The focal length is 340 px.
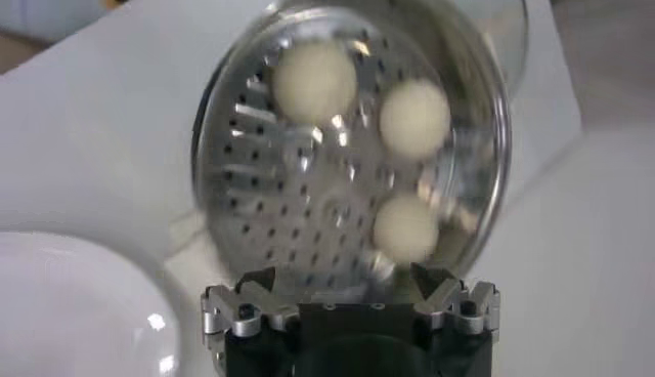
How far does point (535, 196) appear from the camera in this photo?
663mm

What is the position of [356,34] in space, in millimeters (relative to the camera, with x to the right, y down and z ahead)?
(26, -156, 327)

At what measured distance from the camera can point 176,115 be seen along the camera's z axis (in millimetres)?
412

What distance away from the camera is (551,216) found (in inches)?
23.99

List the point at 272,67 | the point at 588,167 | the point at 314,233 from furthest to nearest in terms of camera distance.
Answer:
the point at 588,167, the point at 314,233, the point at 272,67

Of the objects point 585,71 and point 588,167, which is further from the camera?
point 585,71

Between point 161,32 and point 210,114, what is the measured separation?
0.683 feet

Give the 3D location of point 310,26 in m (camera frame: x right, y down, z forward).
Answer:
(-0.018, -0.155, 0.308)

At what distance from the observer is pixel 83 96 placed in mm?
372

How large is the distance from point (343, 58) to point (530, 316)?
46.0cm

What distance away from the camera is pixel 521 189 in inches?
26.43

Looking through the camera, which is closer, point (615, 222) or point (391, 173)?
point (391, 173)

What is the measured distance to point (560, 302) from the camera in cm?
48.9

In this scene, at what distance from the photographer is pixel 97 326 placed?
0.408 metres

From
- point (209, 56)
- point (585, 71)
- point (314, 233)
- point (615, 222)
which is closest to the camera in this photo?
point (314, 233)

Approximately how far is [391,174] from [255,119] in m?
0.161

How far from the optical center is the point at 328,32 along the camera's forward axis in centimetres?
31.6

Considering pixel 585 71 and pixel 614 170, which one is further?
pixel 585 71

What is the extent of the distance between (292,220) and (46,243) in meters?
0.275

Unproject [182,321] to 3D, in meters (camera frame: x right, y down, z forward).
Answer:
(-0.200, 0.171, 0.455)

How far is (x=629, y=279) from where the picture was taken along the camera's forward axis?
46.5 cm

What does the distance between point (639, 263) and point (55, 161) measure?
2.500 feet

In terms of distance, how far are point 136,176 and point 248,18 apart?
0.242 m
